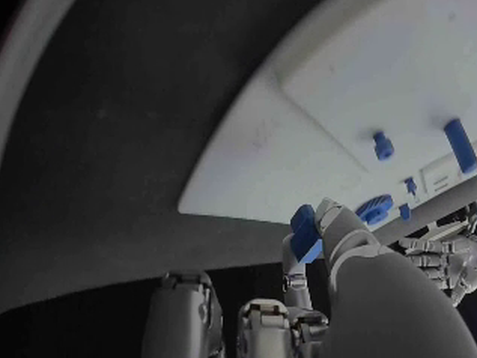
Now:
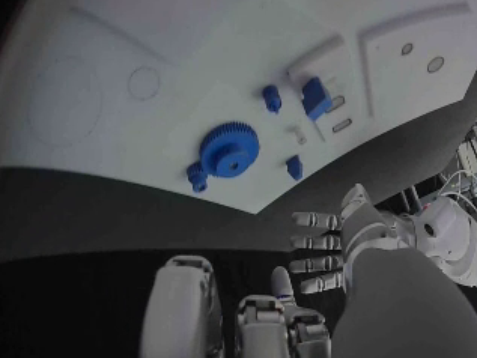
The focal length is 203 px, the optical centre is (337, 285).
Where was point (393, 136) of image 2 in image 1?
[469, 179]
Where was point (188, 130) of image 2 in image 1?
[357, 200]
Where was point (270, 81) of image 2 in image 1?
[410, 175]
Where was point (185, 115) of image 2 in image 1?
[360, 193]
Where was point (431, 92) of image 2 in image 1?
out of view
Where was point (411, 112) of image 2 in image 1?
out of view
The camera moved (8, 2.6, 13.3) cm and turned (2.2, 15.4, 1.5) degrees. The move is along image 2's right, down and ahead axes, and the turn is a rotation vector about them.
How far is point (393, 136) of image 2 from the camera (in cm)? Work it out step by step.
Match in image 1: (469, 179)
Lens distortion: too large to triangulate
Depth by eye ≈ 29.5 cm
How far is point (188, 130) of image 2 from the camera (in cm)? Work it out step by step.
Match in image 1: (357, 200)
Lens distortion: too large to triangulate
Depth by eye ≈ 12.4 cm
